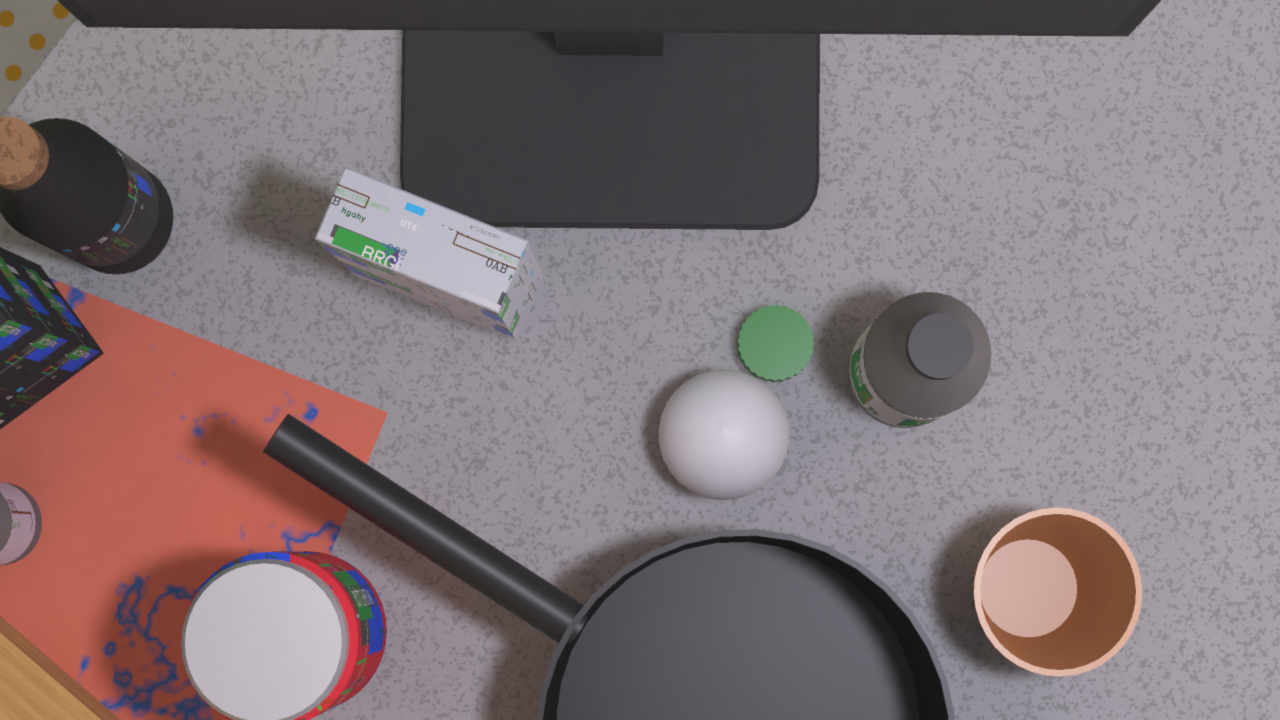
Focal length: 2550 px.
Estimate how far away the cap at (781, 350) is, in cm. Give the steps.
Actual size ≈ 3.9 cm
Opposite edges: (748, 317), (801, 370)
Apparent size = √((801 − 748)² + (370 − 317)²) = 75 px
Distance from the camera = focal length × actual size / apparent size = 2550 × 3.9 / 75 = 132.6 cm
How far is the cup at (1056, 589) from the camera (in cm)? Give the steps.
Actual size ≈ 8.0 cm
Opposite edges: (1020, 516), (1095, 666)
Apparent size = √((1095 − 1020)² + (666 − 516)²) = 168 px
Distance from the camera = focal length × actual size / apparent size = 2550 × 8.0 / 168 = 121.4 cm
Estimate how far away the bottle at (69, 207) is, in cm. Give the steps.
Actual size ≈ 5.8 cm
Opposite edges: (49, 248), (104, 138)
Apparent size = √((104 − 49)² + (248 − 138)²) = 123 px
Distance from the camera = focal length × actual size / apparent size = 2550 × 5.8 / 123 = 120.2 cm
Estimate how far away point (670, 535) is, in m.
1.333
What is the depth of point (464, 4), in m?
1.171
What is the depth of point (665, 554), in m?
1.263
